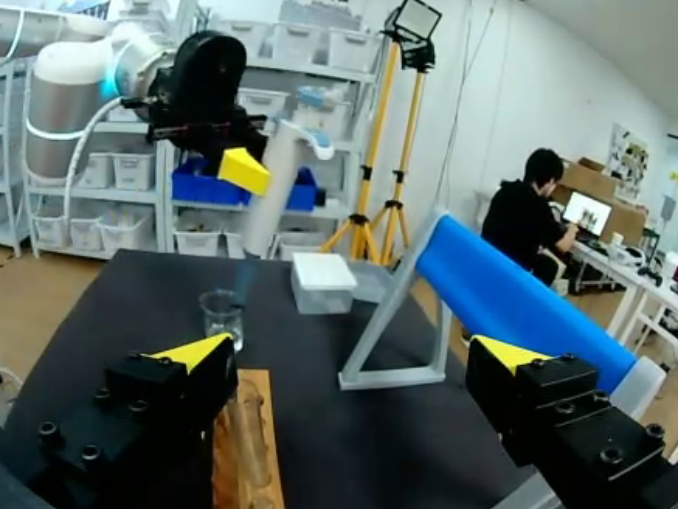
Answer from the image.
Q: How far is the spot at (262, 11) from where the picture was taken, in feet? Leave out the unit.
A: 5.9
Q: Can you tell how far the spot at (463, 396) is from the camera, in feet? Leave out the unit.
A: 1.4
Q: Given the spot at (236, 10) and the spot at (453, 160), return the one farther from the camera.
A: spot at (453, 160)
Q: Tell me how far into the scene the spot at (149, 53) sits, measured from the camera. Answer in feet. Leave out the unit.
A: 0.9
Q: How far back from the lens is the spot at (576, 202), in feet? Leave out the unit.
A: 5.6
